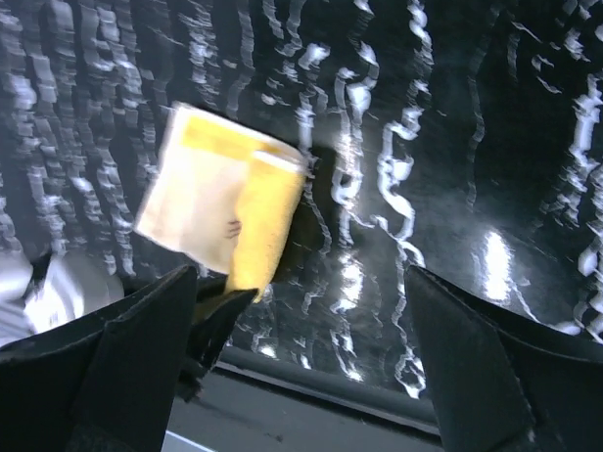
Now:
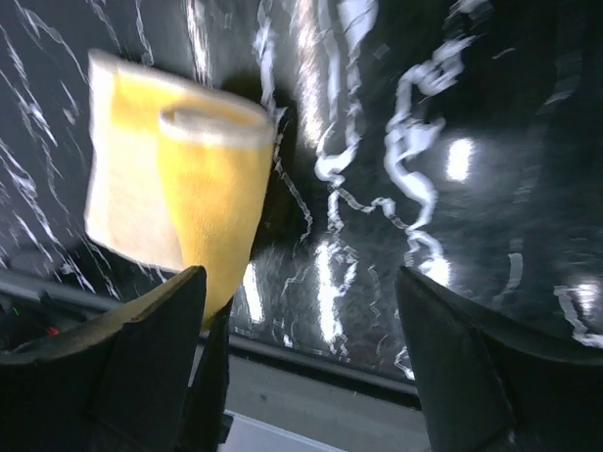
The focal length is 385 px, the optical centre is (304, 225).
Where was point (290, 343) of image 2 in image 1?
[308, 366]
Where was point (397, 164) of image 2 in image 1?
[387, 191]
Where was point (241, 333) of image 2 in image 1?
[266, 358]
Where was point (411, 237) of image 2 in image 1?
[401, 247]
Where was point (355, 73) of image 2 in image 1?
[359, 133]
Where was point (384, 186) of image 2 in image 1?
[379, 207]
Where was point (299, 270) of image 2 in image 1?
[320, 285]
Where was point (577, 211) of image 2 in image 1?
[507, 217]
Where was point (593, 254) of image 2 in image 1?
[526, 251]
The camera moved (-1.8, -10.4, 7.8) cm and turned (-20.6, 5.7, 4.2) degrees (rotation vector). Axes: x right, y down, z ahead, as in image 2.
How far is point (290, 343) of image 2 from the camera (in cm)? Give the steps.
In image 1: (308, 366)
Lens distortion: small
With the camera's turn undone = (308, 366) rotated by (20.6, -5.7, -4.2) degrees = (275, 223)
Shift in y = 223 - 343 = -120 px
Pixels from centre = 223 - 225 = -2 px
Depth = (focal length · move down - pixels from centre · move ahead) / shift = (385 · (-10.4) - (-2) · 7.8) / (-120) = (-4004 - (-15.6)) / (-120) = -3988.4 / (-120) = 33.2 cm
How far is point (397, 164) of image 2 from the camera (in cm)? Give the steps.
In image 1: (387, 191)
Lens distortion: small
With the camera's turn undone = (387, 191) rotated by (20.6, -5.7, -4.2) degrees = (346, 37)
Shift in y = 37 - 164 = -127 px
Pixels from centre = 37 - 225 = -188 px
Depth = (focal length · move down - pixels from centre · move ahead) / shift = (385 · (-10.4) - (-188) · 7.8) / (-127) = (-4004 - (-1466.4)) / (-127) = -2537.6 / (-127) = 20.0 cm
